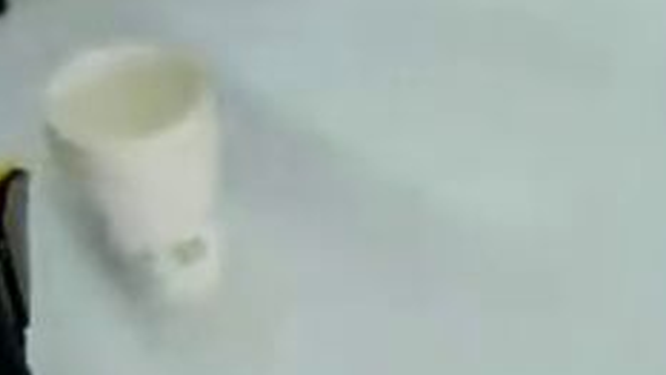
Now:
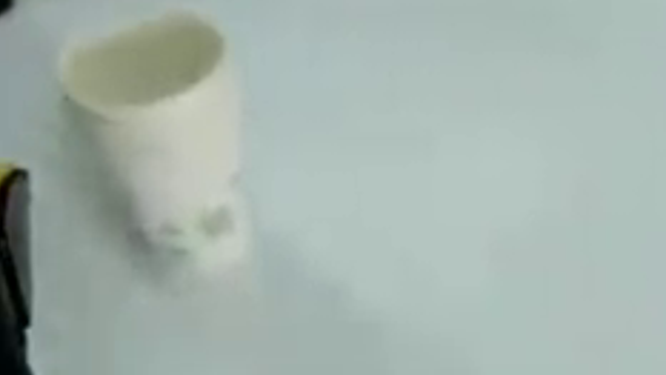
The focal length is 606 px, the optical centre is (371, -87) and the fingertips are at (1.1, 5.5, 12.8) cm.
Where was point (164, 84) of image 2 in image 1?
[142, 120]
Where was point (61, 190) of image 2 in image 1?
[47, 204]
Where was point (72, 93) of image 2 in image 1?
[54, 121]
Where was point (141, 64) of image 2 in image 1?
[121, 99]
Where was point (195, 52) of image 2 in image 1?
[174, 91]
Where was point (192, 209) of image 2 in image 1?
[167, 238]
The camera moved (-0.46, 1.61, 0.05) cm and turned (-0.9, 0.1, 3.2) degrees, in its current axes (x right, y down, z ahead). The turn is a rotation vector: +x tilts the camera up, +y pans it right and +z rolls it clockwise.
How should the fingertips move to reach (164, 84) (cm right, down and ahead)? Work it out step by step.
Same point in image 1: (142, 120)
Lens distortion: too large to triangulate
Estimated depth ≈ 26.3 cm
Right of the camera ≈ -9.7 cm
Down from the camera ≈ 8.0 cm
Offset = (right, down, depth) − fingertips = (-9.7, 8.0, 26.3) − (1.1, 5.5, 12.8) = (-10.8, 2.5, 13.5) cm
Between the fingers? no
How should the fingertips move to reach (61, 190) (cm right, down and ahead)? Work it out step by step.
Same point in image 1: (47, 204)
Lens distortion: too large to triangulate
Estimated depth ≈ 28.4 cm
Right of the camera ≈ -17.5 cm
Down from the camera ≈ 15.6 cm
Offset = (right, down, depth) − fingertips = (-17.5, 15.6, 28.4) − (1.1, 5.5, 12.8) = (-18.6, 10.1, 15.6) cm
Between the fingers? no
